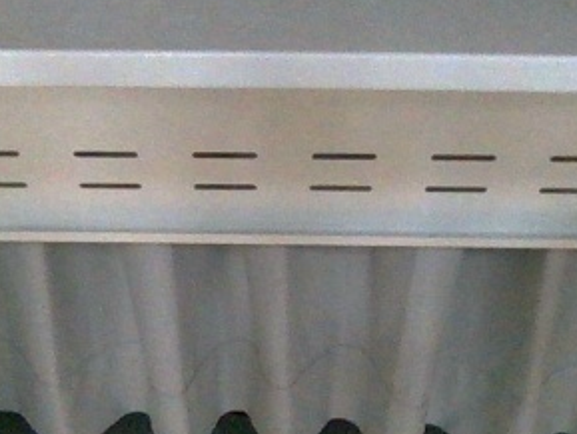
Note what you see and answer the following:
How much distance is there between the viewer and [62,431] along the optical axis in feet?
2.449

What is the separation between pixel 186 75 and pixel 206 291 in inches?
12.76

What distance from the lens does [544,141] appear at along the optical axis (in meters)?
0.592

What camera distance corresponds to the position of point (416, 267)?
26.26 inches

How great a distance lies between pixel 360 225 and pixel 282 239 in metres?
0.064

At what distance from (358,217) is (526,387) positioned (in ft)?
0.806

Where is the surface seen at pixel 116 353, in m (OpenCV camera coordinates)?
(-0.165, 0.130, 0.750)

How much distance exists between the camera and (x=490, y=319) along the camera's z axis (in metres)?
0.750

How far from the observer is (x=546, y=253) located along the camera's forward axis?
0.678m

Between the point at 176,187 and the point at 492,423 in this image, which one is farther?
the point at 492,423

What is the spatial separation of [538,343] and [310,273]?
213 mm

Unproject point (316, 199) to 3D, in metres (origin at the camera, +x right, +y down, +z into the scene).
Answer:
(0.021, -0.013, 0.633)

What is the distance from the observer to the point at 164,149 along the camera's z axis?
601mm

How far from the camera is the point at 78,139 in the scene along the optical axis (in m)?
0.590

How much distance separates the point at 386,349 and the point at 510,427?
0.153m

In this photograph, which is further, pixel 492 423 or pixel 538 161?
pixel 492 423

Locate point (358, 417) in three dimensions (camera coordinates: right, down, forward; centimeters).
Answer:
(6.8, 19.7, 78.1)

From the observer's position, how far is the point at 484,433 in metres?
0.802

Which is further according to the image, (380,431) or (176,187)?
(380,431)

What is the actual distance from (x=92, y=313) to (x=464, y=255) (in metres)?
0.339

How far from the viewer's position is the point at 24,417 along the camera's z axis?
2.495ft
